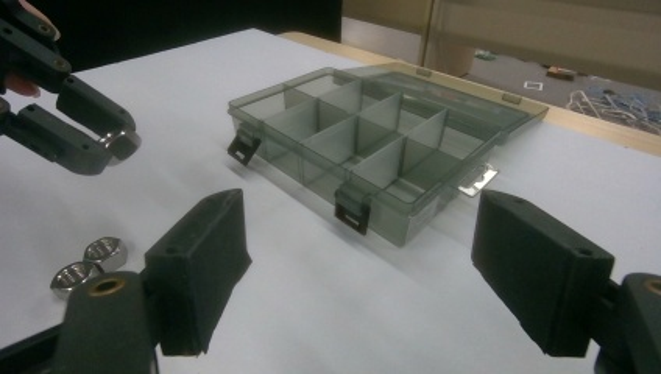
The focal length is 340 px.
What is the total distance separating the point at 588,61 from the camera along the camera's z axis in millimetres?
1342

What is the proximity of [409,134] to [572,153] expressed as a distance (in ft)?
0.574

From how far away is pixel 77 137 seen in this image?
0.165 m

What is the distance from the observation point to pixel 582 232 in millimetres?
238

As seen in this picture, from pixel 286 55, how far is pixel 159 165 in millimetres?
302

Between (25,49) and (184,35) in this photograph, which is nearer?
(25,49)

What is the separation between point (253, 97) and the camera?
1.034 feet

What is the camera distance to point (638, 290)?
62 mm

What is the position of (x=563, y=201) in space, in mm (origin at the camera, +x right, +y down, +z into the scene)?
(182, 11, 263)

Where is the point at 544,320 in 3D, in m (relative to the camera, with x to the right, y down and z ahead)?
(0.048, 0.030, 0.075)

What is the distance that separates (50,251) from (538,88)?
2423 millimetres

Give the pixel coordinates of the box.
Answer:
(367,147)

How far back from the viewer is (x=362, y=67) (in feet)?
1.580

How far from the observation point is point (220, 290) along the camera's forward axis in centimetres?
7.5

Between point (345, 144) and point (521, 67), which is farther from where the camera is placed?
point (521, 67)

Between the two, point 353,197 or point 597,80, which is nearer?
point 353,197

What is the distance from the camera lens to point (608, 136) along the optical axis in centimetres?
37.6

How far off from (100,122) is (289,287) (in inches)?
5.59
